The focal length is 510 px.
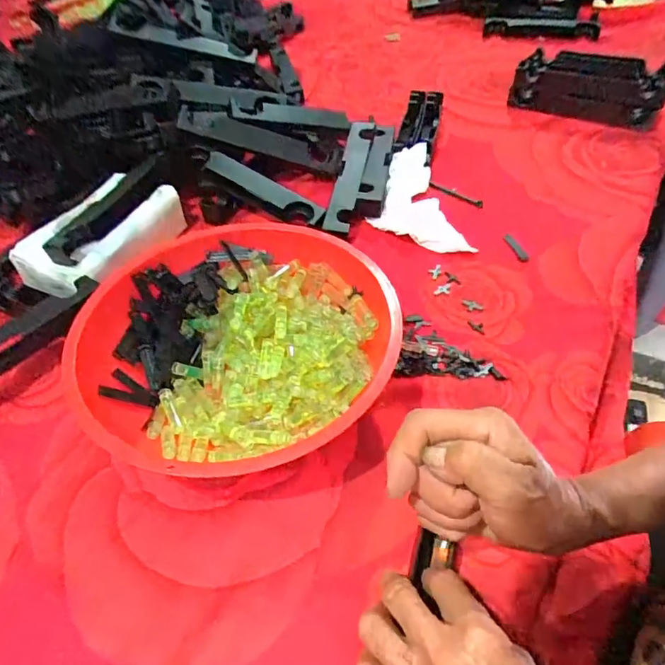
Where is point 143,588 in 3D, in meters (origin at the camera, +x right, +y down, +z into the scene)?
(-0.118, 0.161, 0.321)

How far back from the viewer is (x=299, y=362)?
41.3cm

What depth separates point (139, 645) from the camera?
0.297 metres

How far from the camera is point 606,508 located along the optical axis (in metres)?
0.284

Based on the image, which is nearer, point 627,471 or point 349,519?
point 627,471

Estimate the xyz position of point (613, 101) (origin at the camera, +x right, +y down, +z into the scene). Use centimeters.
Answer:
(39.6, -32.5, 71.8)

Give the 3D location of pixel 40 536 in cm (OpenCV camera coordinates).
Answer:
(-20.6, 14.4, 35.9)

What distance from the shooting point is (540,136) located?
2.347 ft

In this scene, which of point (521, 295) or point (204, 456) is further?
point (521, 295)

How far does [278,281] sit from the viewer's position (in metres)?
0.476

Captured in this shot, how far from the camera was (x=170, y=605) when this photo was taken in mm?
313

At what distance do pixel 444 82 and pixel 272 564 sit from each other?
0.836 m

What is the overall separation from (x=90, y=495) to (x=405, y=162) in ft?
1.619

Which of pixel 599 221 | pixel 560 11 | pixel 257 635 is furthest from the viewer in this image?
pixel 560 11

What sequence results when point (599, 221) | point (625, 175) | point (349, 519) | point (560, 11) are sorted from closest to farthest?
point (349, 519) < point (599, 221) < point (625, 175) < point (560, 11)

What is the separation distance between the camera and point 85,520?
35.5 centimetres

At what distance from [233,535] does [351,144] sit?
18.79 inches

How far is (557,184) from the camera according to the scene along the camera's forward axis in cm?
63.8

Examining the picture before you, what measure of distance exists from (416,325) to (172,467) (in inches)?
10.05

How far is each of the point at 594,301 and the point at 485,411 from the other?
0.916ft

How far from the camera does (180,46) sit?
0.693 m

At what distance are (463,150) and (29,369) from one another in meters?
0.574

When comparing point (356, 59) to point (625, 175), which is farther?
point (356, 59)
